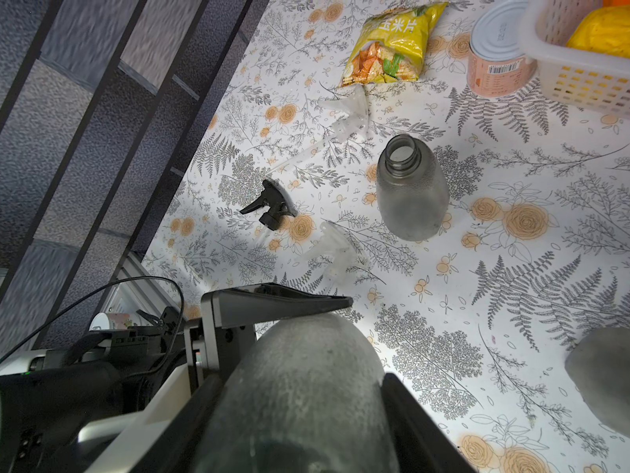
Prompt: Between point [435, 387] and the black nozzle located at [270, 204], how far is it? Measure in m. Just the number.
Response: 0.334

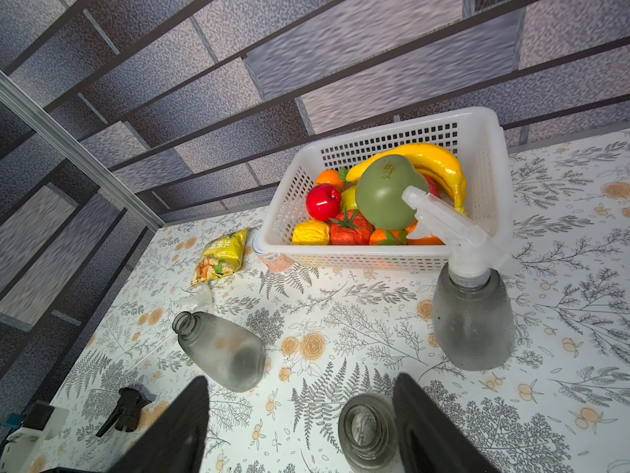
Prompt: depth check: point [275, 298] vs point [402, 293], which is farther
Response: point [275, 298]

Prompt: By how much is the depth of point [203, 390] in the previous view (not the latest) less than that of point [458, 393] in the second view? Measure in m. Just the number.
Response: 0.230

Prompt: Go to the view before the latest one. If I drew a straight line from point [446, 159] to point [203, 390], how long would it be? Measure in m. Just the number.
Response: 0.383

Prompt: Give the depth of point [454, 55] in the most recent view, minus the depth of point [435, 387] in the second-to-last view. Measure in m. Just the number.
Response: 0.125

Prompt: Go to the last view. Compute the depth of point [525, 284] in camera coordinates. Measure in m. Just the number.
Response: 0.356

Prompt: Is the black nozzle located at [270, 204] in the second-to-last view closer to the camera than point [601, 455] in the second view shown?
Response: no

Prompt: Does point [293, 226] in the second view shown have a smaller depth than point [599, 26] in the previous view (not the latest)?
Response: no

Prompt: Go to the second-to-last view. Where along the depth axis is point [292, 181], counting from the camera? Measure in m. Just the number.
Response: 0.467

